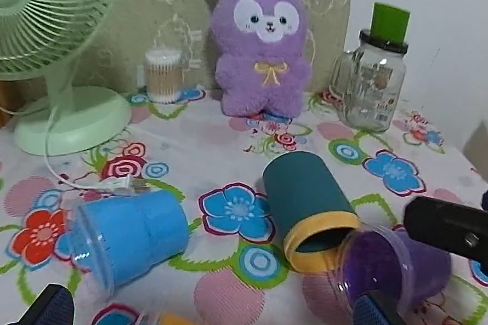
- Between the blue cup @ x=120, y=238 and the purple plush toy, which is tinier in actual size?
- The blue cup.
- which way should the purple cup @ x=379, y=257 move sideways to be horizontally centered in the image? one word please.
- Left.
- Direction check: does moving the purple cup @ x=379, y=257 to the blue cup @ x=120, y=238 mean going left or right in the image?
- Left.
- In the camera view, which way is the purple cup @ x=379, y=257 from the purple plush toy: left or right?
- Right.
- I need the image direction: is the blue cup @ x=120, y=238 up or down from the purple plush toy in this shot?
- Down.
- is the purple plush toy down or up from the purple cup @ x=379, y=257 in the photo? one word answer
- Up.
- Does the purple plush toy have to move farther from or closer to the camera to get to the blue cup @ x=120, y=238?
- Closer.
